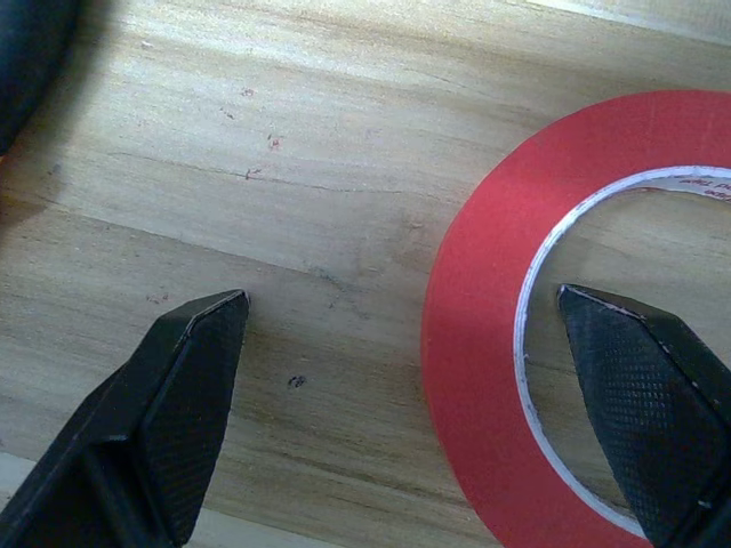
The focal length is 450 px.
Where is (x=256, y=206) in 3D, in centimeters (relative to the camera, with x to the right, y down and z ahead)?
(-2.5, -1.6, 10.7)

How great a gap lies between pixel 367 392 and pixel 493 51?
8.8 centimetres

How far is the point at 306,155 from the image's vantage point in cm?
10.8

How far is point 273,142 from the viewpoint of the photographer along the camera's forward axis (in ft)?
0.356

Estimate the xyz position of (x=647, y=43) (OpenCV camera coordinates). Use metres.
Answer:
(0.072, -0.057, 0.111)

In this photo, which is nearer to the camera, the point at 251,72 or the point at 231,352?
the point at 231,352

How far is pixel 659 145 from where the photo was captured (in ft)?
0.332

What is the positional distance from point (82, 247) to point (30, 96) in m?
0.035

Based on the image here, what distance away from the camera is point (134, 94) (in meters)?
0.109

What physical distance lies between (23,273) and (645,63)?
0.520 feet

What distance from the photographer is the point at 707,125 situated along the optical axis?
0.332ft

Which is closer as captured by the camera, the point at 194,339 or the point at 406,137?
the point at 194,339

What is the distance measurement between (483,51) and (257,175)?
0.063 metres

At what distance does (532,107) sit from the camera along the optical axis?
109 millimetres

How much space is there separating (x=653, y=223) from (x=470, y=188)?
4.4 cm

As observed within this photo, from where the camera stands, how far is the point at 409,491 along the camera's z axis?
3.97 inches

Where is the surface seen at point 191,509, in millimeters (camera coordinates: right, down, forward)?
(-26, 37, 69)

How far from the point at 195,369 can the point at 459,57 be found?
0.308ft

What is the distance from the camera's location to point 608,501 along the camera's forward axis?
3.85 inches

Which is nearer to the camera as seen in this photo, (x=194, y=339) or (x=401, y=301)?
(x=194, y=339)

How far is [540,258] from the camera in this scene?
9.9 cm
